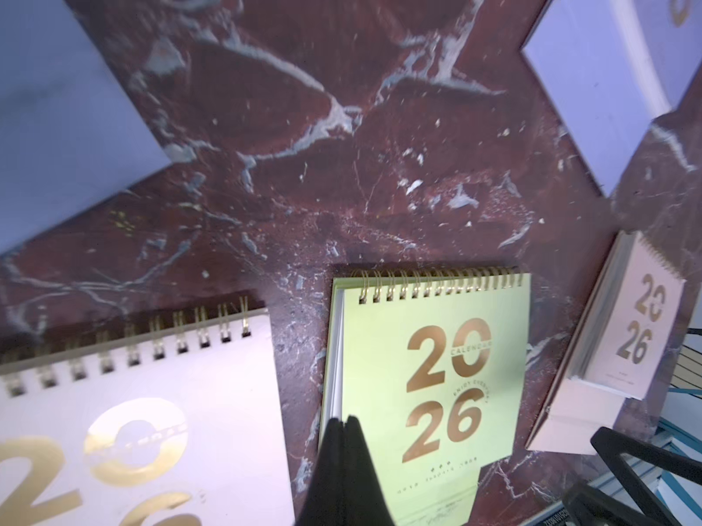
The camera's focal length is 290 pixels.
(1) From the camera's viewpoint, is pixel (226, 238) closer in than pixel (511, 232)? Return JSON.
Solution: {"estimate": true}
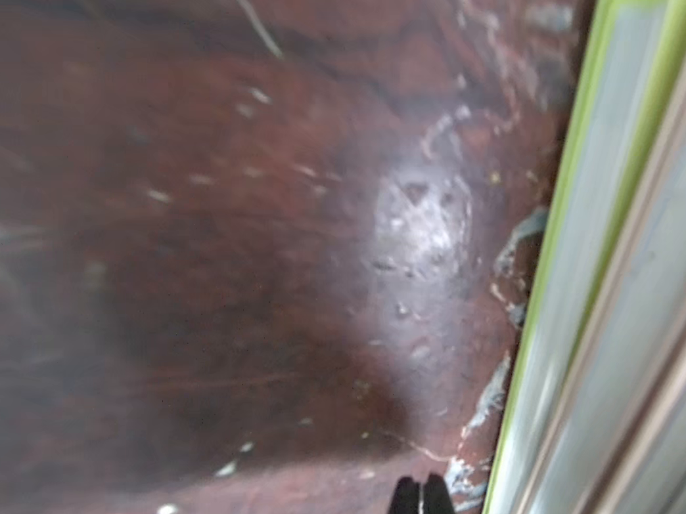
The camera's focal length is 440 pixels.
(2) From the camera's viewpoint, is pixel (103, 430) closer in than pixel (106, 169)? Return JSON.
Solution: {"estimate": false}
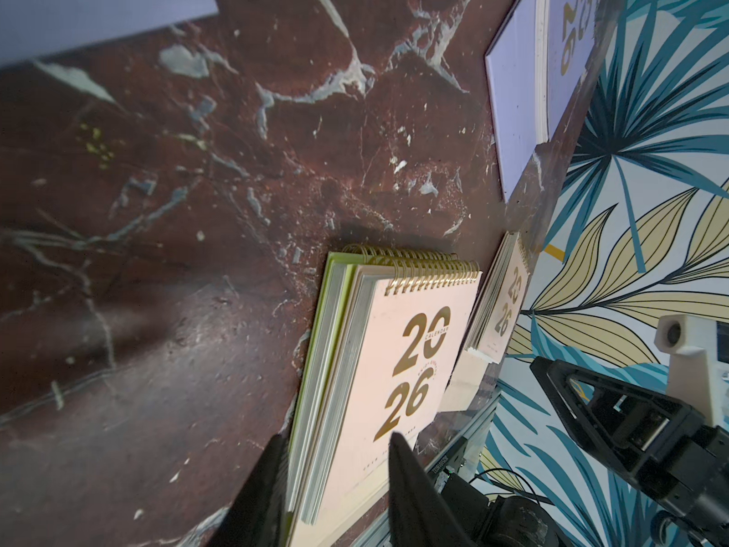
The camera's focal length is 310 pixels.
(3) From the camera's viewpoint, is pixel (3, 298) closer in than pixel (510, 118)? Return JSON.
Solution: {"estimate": true}
